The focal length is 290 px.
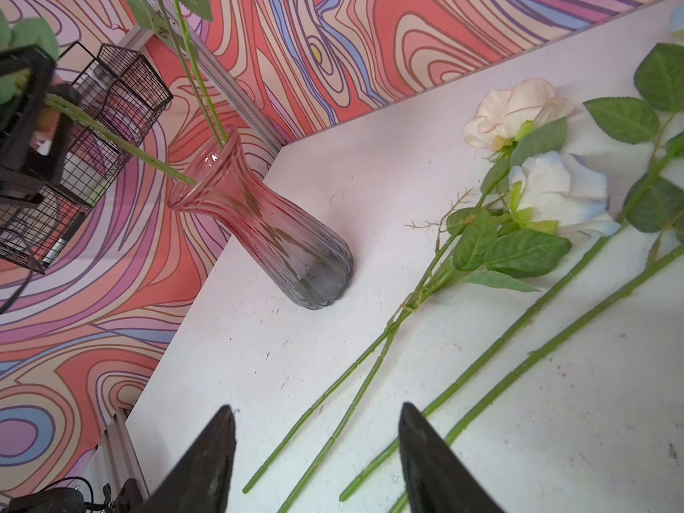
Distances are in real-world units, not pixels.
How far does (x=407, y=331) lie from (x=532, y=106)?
0.780 ft

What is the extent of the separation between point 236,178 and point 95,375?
589 millimetres

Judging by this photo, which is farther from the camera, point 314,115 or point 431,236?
point 314,115

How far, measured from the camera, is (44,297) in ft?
1.578

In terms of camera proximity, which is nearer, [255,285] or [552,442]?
[552,442]

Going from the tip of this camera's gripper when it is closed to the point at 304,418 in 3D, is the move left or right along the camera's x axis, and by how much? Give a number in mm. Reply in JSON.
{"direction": "left", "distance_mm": 30}

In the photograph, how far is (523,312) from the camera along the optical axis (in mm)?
254

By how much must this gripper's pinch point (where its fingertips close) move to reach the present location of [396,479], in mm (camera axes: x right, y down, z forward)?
(54, 119, 145)

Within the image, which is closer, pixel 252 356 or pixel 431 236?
pixel 431 236

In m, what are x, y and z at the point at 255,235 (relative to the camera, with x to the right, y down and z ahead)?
(-0.093, -0.020, 0.293)

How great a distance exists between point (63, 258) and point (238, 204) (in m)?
0.500

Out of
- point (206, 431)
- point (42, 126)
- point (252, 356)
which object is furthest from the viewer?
point (252, 356)

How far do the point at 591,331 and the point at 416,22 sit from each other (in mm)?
468

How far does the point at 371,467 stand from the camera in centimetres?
24.8

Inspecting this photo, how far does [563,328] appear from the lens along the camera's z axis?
0.233m

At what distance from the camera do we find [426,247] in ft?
1.113

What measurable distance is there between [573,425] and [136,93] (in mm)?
787

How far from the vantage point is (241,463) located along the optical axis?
12.86 inches

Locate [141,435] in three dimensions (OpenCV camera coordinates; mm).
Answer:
(-356, 297, 470)

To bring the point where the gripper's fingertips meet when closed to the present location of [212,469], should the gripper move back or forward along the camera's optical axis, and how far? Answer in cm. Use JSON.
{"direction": "back", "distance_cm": 2.4}

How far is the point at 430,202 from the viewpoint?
1.210 ft

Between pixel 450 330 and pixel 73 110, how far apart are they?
0.377 meters

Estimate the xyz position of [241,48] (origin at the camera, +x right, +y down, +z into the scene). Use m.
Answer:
(-0.231, -0.441, 0.626)

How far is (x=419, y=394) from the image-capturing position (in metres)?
0.263

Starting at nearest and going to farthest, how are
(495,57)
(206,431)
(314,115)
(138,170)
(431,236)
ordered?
(206,431) < (431,236) < (495,57) < (138,170) < (314,115)

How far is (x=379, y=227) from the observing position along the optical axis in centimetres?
39.8

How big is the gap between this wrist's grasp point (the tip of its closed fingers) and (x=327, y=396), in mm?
235
